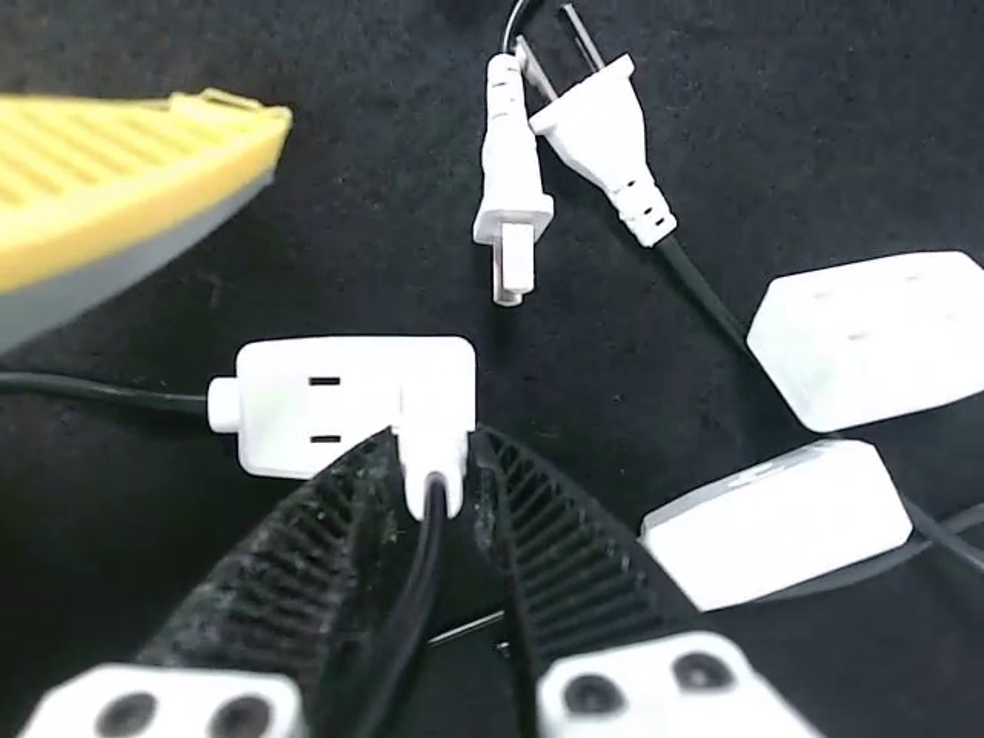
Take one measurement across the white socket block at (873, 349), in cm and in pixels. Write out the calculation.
Physical size ~ 3.2 cm
Opposite edges: (857, 264), (887, 418)
Size in pixels = sqrt((887 - 857)**2 + (418 - 264)**2) = 157 px
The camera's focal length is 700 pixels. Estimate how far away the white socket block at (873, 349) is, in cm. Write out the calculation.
Distance from the camera = focal length * physical size / size in pixels = 700 * 3.2 / 157 = 14.3 cm
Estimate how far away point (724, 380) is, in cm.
16.3
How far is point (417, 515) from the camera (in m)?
0.12
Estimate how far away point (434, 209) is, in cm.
15.8
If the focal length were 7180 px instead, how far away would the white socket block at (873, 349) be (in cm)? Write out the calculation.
Distance from the camera = focal length * physical size / size in pixels = 7180 * 3.2 / 157 = 146.3 cm
